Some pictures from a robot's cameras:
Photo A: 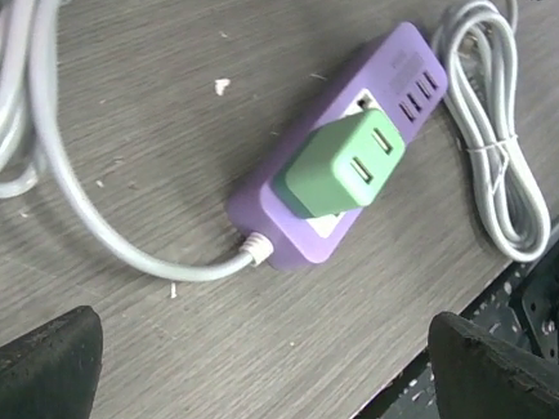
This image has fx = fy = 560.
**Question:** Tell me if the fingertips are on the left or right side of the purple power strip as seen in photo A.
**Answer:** left

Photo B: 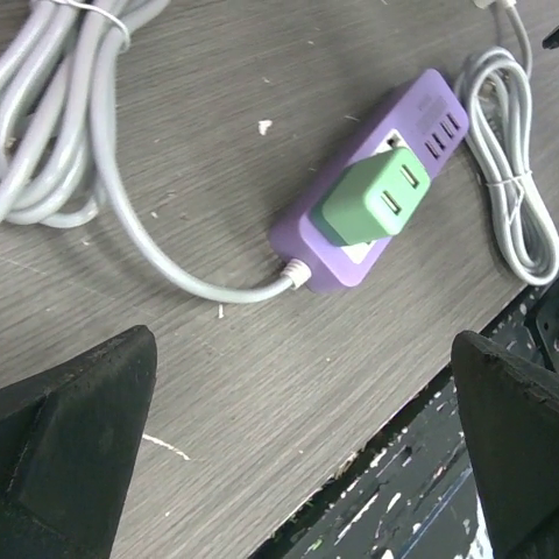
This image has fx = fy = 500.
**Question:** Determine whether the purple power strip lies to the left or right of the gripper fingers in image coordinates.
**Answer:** right

